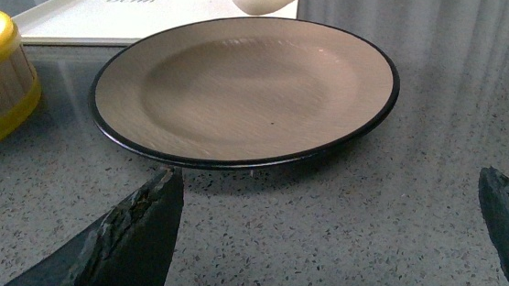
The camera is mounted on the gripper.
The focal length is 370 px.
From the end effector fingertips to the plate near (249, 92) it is 221 mm.
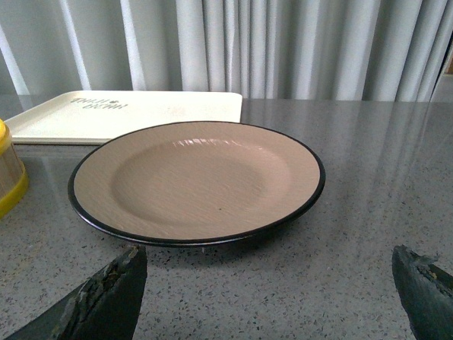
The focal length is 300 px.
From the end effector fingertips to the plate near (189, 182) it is 222 mm.
